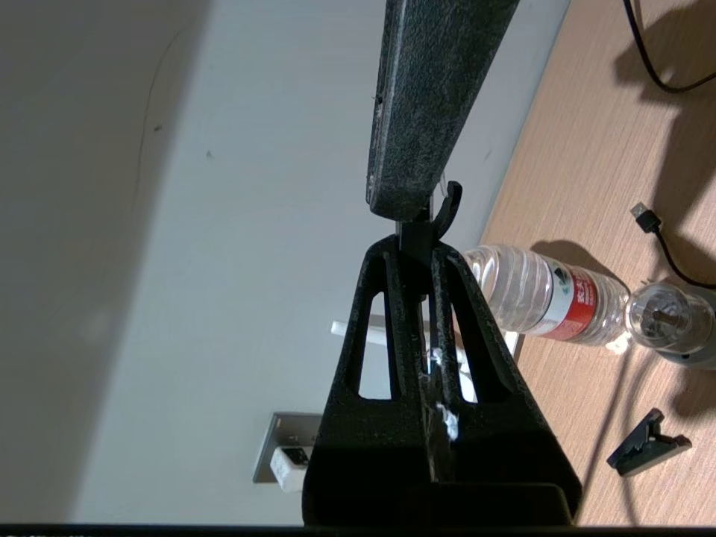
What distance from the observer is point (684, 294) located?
35.7 cm

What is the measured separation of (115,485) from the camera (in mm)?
470

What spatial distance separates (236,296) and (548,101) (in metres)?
0.457

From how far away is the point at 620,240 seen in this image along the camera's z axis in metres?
0.482

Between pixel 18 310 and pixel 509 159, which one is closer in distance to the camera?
pixel 18 310

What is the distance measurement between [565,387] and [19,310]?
1.656 feet

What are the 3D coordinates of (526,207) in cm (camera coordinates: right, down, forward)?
(21.3, -7.7, 60.5)

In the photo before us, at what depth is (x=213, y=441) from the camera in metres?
0.507

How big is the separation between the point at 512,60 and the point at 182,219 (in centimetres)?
42.1

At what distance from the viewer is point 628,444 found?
1.369 ft

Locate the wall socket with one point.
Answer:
(280, 441)

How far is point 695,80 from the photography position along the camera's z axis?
0.450 m

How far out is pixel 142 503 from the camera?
1.598ft

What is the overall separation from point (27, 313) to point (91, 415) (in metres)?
0.110

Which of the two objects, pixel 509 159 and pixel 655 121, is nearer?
pixel 655 121

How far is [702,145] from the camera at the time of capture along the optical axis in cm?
43.2

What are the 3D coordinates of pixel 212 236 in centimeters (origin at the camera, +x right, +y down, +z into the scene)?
(-13.2, -2.9, 44.4)

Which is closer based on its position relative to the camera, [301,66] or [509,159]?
[301,66]
